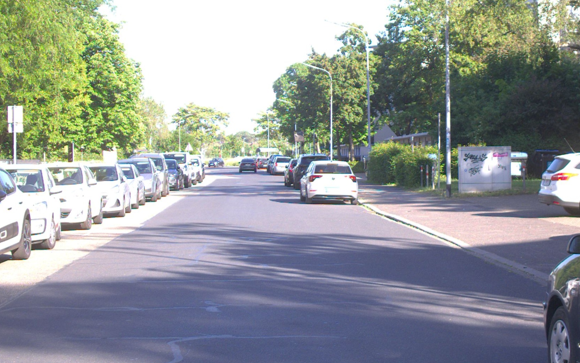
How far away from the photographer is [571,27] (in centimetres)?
3563

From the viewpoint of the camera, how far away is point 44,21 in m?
38.9

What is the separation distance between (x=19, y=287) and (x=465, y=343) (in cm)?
630

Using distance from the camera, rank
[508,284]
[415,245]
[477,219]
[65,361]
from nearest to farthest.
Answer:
[65,361] → [508,284] → [415,245] → [477,219]

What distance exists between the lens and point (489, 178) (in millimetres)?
40663

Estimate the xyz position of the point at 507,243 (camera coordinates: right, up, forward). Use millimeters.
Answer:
(3813, -1079, 21240)

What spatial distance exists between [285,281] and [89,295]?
2499 millimetres

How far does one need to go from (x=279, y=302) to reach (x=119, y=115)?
192ft

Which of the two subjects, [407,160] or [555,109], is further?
[555,109]

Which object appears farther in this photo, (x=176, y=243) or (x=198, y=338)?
(x=176, y=243)

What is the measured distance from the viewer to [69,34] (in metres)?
38.6

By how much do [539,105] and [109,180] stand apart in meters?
34.4

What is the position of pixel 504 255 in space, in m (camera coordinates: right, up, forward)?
(3.36, -1.15, 18.96)

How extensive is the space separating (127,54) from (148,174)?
3189 centimetres

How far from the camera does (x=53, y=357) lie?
364 inches

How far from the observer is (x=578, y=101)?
61026mm

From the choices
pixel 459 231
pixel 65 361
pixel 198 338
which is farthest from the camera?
pixel 459 231

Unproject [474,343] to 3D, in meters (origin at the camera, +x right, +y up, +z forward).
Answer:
(1.51, -1.32, 9.93)

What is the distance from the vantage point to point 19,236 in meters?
17.3

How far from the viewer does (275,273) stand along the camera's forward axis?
15654 mm

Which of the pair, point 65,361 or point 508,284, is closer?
point 65,361

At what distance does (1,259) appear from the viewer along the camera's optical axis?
16278 millimetres

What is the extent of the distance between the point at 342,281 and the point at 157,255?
4964mm
